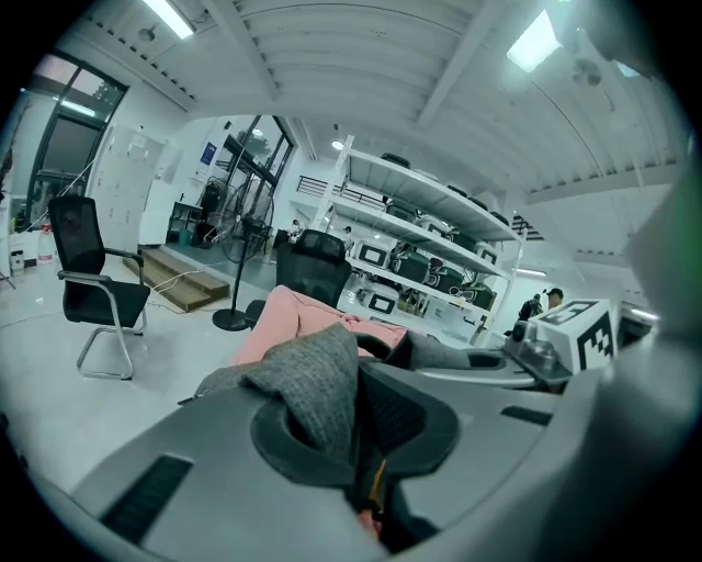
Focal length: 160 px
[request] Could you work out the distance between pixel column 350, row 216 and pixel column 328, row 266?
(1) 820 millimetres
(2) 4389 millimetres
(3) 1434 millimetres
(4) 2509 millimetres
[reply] (1) 820 millimetres
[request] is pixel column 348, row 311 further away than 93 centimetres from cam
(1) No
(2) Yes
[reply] (2) Yes
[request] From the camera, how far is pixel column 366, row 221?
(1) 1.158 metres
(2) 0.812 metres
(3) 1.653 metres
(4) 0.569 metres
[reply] (3) 1.653 metres
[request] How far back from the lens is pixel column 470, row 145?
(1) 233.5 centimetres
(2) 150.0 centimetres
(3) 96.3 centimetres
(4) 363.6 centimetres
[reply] (2) 150.0 centimetres
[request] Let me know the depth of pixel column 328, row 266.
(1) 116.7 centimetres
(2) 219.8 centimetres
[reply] (1) 116.7 centimetres
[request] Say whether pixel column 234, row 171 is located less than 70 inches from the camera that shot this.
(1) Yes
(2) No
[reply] (2) No
